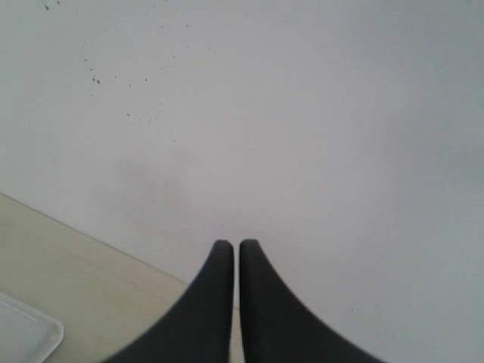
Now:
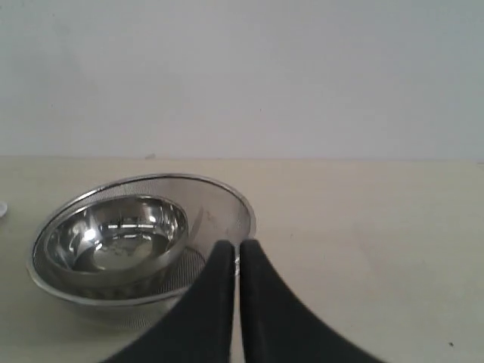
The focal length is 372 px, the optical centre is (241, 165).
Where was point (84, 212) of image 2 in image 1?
out of view
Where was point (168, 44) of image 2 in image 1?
[272, 214]
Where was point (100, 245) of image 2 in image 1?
out of view
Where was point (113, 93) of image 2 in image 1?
[202, 231]
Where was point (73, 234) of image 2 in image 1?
out of view
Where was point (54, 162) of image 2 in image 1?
[126, 269]
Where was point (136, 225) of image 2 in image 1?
out of view
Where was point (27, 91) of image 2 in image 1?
[126, 197]
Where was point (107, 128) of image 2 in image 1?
[186, 257]
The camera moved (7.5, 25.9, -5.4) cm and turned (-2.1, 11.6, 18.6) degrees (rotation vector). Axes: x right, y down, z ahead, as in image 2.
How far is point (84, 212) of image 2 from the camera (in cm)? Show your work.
Same point in image 1: out of view, so can't triangulate
Estimated depth: about 42.1 cm
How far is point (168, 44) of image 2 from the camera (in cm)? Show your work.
Same point in image 1: (272, 214)
Lens distortion: small
Without the rotation = (272, 214) rotated by (2.1, -11.6, -18.6) degrees = (210, 200)
Disparity in y = 200 - 44 = 156 px
Pixels from centre = 200 - 165 = 35 px
Depth = (focal length * move down - pixels from centre * move ahead) / disparity = (372 * 25.9 - 35 * (-5.4)) / 156 = (9634.8 - (-189)) / 156 = 9823.8 / 156 = 63.0 cm
